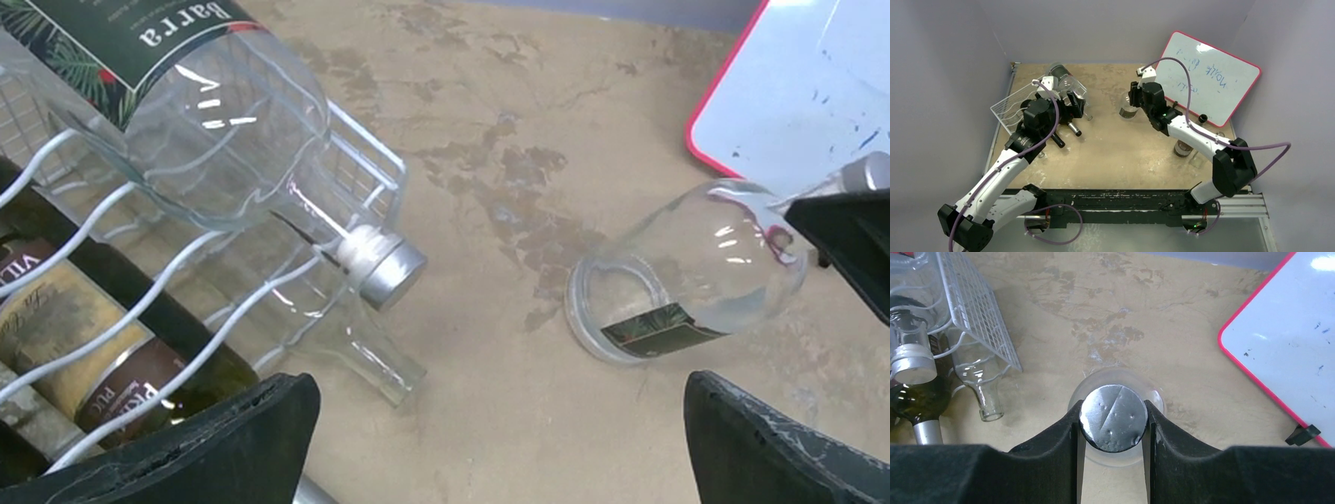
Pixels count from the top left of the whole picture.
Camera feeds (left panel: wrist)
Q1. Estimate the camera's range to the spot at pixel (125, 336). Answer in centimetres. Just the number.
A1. 32.8

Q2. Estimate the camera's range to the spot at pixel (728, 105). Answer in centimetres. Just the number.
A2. 55.5

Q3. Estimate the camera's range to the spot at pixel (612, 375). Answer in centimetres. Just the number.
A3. 46.6

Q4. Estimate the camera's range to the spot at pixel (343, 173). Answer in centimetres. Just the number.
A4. 32.1

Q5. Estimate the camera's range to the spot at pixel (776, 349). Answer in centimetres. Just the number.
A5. 51.1

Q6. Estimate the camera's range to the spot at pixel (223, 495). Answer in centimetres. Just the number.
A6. 10.9

